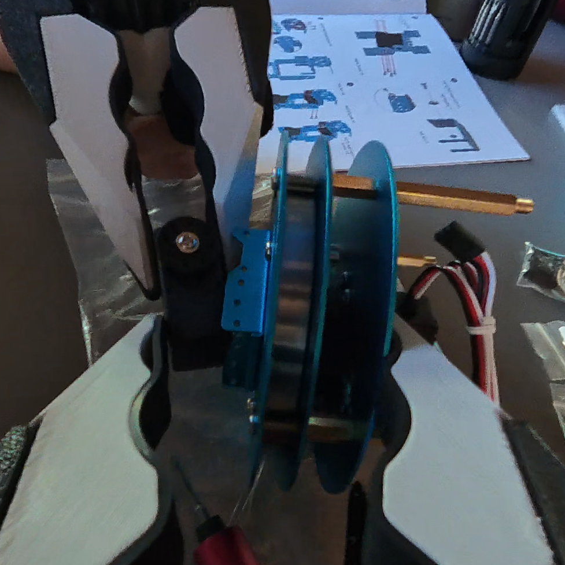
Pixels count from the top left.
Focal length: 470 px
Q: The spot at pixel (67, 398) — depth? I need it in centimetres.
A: Roughly 9.4cm from the viewpoint.
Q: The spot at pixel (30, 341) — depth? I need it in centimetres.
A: Roughly 22.1cm from the viewpoint.
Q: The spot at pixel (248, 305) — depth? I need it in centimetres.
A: Roughly 13.5cm from the viewpoint.
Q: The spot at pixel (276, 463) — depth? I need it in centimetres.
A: Roughly 13.5cm from the viewpoint.
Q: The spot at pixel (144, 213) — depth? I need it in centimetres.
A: Roughly 16.0cm from the viewpoint.
